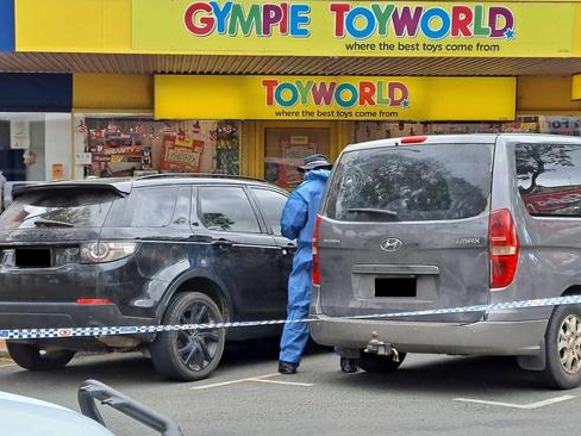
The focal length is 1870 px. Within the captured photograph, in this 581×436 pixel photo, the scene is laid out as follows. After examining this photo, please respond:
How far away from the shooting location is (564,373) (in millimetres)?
13813

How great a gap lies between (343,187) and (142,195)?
1784 millimetres

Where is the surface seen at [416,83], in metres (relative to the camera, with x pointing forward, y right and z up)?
(27.92, 1.87, 2.00)

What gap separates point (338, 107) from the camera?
27.2 metres

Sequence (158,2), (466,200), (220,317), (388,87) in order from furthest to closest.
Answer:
(388,87) > (158,2) > (220,317) > (466,200)

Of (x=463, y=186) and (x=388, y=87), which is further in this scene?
(x=388, y=87)

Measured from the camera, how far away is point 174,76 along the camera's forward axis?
2720 centimetres

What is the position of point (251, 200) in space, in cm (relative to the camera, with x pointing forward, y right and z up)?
(1764, -36, 16)

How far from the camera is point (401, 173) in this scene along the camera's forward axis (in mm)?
14142

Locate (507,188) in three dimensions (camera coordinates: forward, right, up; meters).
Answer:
(13.28, 1.54, 0.21)

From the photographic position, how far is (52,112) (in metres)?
28.0

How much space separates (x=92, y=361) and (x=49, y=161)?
9.79 m

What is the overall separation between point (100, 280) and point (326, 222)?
5.97 feet

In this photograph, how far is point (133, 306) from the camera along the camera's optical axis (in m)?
14.7

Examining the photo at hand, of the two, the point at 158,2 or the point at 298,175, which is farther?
the point at 298,175

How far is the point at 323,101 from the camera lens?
89.2 ft

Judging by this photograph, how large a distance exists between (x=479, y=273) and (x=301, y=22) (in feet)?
36.4

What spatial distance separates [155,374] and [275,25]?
26.2 feet

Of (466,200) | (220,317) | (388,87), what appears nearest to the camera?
(466,200)

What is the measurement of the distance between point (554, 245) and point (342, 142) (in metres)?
15.7

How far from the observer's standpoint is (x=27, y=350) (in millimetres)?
17021

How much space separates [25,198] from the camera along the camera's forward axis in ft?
52.2

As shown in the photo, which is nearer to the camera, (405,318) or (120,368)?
(405,318)
